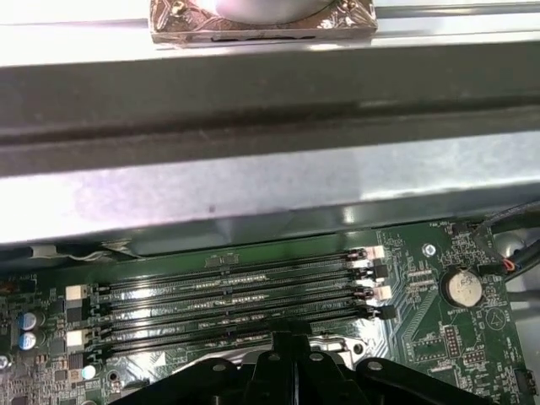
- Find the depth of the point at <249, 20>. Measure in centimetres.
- 22.7 centimetres
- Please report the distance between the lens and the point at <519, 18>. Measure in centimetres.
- 26.4 centimetres
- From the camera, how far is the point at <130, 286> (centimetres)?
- 17.4 centimetres
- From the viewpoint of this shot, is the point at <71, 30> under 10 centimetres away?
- no
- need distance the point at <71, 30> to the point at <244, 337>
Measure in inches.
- 8.9 inches
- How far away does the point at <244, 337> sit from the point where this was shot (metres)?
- 0.176 metres
